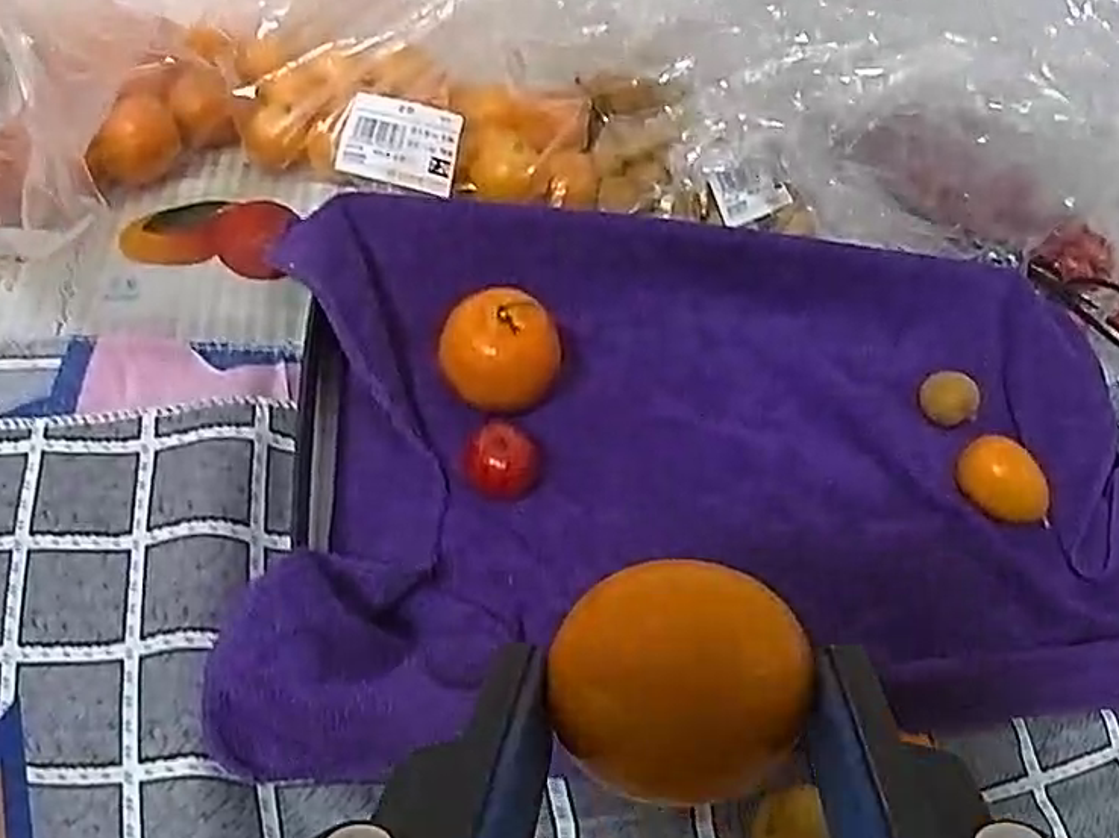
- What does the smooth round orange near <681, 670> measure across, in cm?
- Roughly 3.2 centimetres.
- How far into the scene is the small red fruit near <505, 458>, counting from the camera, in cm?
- Somewhere near 29.9 centimetres.
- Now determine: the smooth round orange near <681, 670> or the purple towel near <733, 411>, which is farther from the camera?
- The purple towel is the more distant one.
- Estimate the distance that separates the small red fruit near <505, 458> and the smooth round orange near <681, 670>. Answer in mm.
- Roughly 203 millimetres in a straight line.
